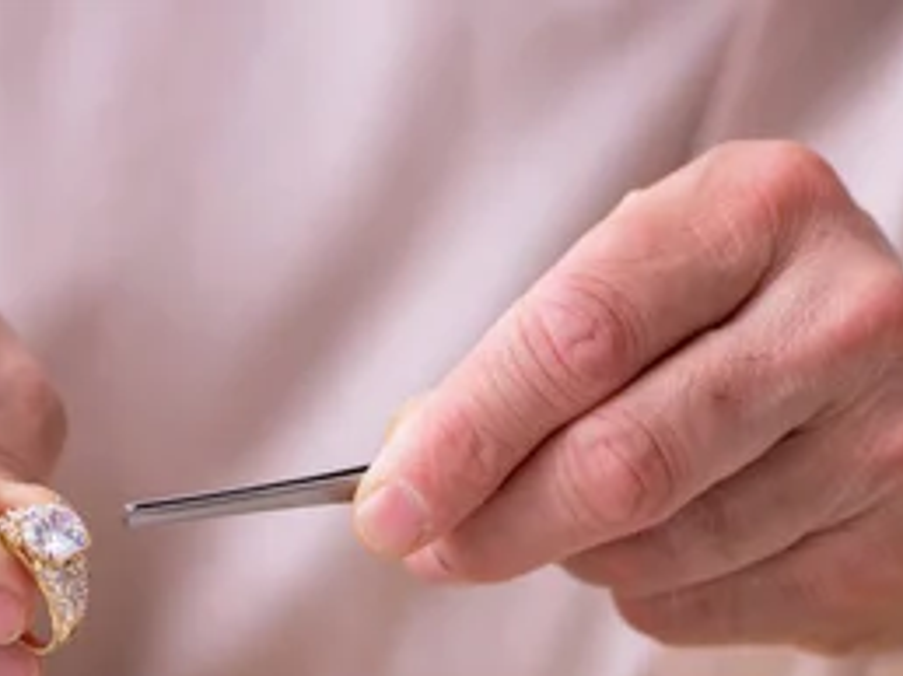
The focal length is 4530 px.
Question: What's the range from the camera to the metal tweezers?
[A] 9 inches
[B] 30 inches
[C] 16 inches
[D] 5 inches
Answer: B

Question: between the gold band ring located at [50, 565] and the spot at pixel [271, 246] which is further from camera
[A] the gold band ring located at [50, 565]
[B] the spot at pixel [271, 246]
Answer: B

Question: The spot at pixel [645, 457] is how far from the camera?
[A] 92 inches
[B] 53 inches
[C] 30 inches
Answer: C

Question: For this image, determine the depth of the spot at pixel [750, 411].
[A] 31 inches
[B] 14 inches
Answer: A

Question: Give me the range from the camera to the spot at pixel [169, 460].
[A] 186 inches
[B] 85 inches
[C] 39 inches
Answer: C

